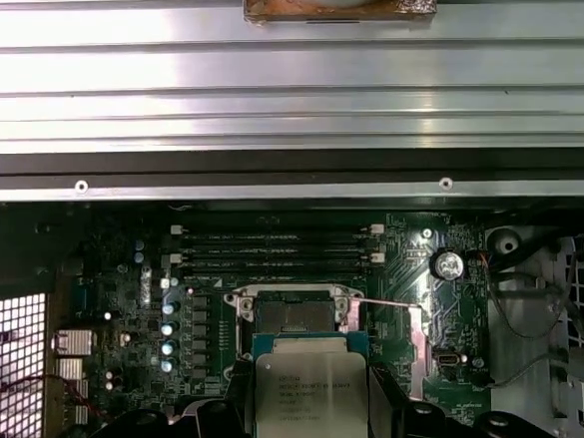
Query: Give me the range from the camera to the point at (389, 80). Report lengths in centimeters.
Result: Roughly 32.4 centimeters
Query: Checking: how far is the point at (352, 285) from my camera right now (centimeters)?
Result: Roughly 29.2 centimeters
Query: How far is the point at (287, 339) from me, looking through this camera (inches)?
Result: Roughly 6.2 inches
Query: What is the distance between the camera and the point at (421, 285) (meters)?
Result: Roughly 0.292 meters
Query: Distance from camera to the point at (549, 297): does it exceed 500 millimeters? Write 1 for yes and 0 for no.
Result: 0
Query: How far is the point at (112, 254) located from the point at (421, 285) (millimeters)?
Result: Roughly 233 millimeters
